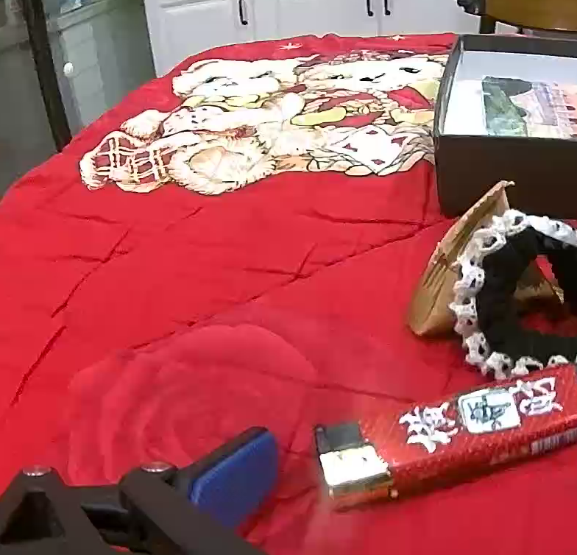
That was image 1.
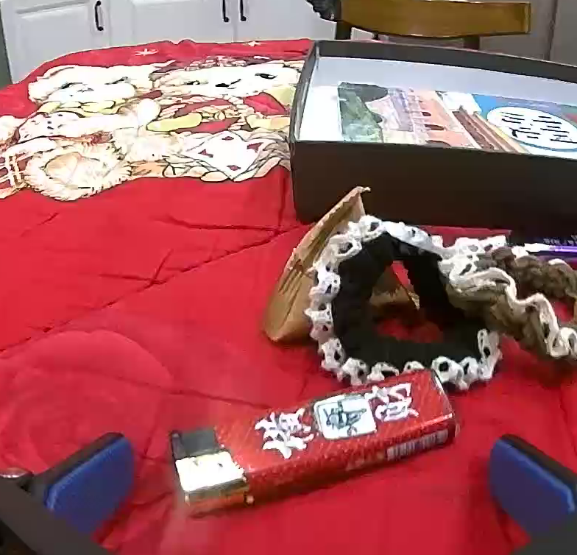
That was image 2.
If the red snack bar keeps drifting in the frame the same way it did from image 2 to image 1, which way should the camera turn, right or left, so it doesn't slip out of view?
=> right
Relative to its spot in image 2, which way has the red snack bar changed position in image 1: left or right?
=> right
